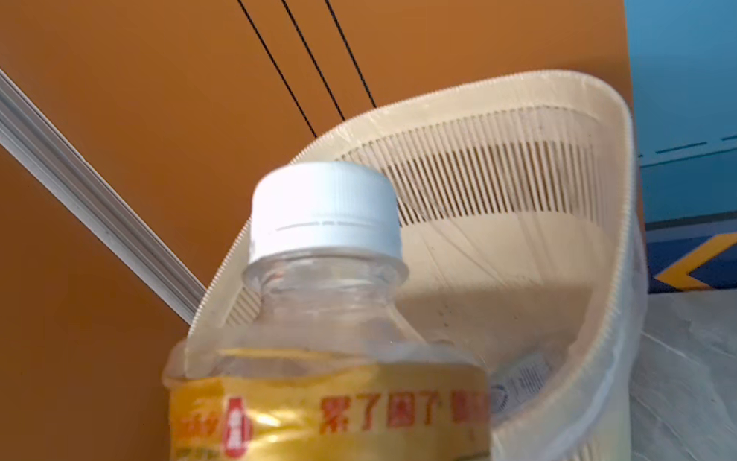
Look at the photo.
i need the depth for the point at (468,456)
(Unit: cm) Just the number.
=> 7.1
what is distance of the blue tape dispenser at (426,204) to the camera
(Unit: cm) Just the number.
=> Blue tape dispenser not visible.
Point to the cream ribbed bin, then give the depth in cm.
=> (567,118), 33.7 cm
